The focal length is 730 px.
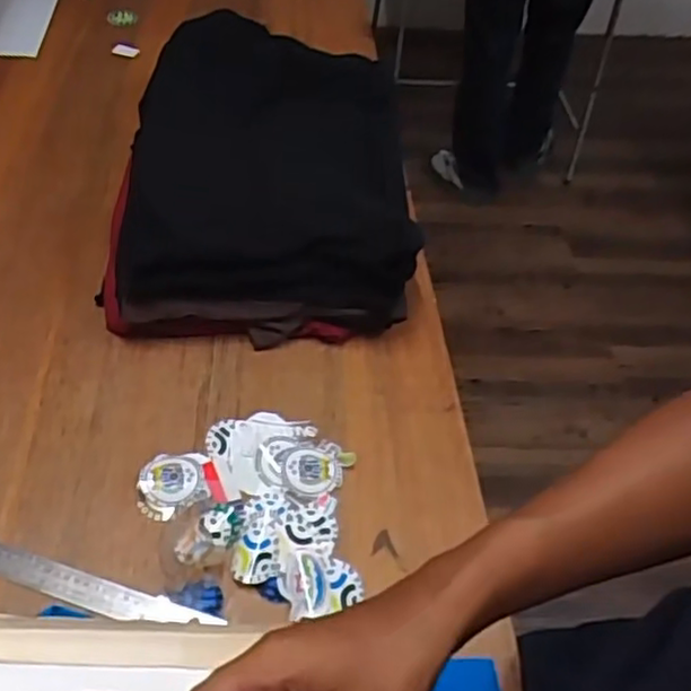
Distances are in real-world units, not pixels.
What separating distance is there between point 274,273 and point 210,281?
73 mm

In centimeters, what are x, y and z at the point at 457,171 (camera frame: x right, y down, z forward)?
(36.1, -57.4, 241.6)

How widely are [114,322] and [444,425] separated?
39.8 centimetres

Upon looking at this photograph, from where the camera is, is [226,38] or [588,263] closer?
[226,38]

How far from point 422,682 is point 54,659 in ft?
0.85

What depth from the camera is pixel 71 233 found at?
0.96 m

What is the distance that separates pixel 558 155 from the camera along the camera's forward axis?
8.265 feet

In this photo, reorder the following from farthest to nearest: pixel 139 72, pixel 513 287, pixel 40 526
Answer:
pixel 513 287 > pixel 139 72 > pixel 40 526

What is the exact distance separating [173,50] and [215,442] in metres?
0.61

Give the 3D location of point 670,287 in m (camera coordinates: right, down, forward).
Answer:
(0.912, -0.174, 2.206)

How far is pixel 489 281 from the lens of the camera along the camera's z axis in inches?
83.13

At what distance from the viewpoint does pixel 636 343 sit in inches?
80.05

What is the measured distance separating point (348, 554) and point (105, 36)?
3.226 ft

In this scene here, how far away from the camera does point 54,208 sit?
997 mm

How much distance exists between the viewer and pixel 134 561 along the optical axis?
707mm

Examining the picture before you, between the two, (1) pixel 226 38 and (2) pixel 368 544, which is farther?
(1) pixel 226 38

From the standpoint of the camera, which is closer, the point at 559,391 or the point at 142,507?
the point at 142,507

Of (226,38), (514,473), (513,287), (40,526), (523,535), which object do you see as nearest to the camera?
(523,535)

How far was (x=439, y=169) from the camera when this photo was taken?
2398 mm

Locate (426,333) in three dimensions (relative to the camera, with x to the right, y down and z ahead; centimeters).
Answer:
(9.7, -1.7, 93.0)

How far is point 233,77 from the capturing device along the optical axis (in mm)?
1106

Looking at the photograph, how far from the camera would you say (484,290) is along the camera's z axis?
208.9cm

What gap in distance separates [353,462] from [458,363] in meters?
1.15
